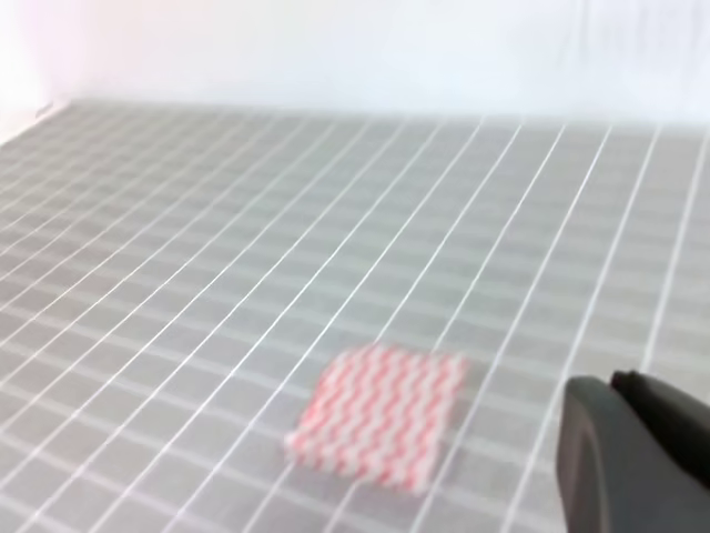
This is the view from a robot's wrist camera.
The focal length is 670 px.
So how much further back is pixel [53, 97] than the towel located at [379, 416], then? Use meters.
Answer:
0.661 m.
